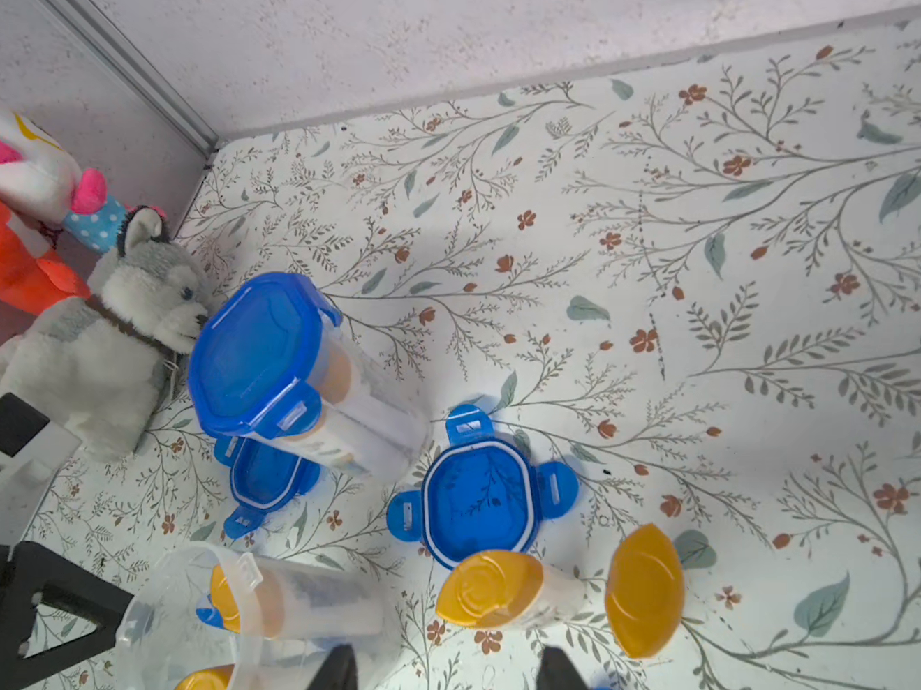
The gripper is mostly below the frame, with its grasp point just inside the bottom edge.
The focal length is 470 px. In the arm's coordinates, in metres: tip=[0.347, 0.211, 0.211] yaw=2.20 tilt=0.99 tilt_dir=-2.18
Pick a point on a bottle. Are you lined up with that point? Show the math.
Bottle: pixel (500, 590)
Spot straight below the gripper: (609, 662)
Gap right in the image ≈ -0.016 m
Gap up in the image ≈ 0.024 m
Image right, in the arm's axes = (cos(yaw), sin(yaw)) = (cos(2.20), sin(2.20)) = (-0.589, 0.808)
Image up, in the arm's axes = (-sin(yaw), cos(yaw)) = (-0.808, -0.589)
Move = gap right × image right + gap up × image up = -0.016 × (-0.589, 0.808) + 0.024 × (-0.808, -0.589) = (-0.010, -0.027) m
Target = tip + move = (0.347, 0.211) + (-0.010, -0.027) = (0.337, 0.184) m
Length of the move = √((-0.010)² + (-0.027)²) = 0.029 m
Lined up (within 0.02 m)? 0.029 ≥ 0.02, so no
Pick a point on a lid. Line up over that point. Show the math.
Lid: pixel (253, 358)
Spot straight below the gripper: (609, 662)
Gap right in the image ≈ -0.132 m
Gap up in the image ≈ 0.130 m
Image right, in the arm's axes = (cos(yaw), sin(yaw)) = (cos(2.20), sin(2.20)) = (-0.589, 0.808)
Image up, in the arm's axes = (-sin(yaw), cos(yaw)) = (-0.808, -0.589)
Move = gap right × image right + gap up × image up = -0.132 × (-0.589, 0.808) + 0.130 × (-0.808, -0.589) = (-0.027, -0.183) m
Target = tip + move = (0.347, 0.211) + (-0.027, -0.183) = (0.320, 0.028) m
Length of the move = √((-0.027)² + (-0.183)²) = 0.185 m
Already lined up (within 0.02 m)? 0.185 ≥ 0.02, so no
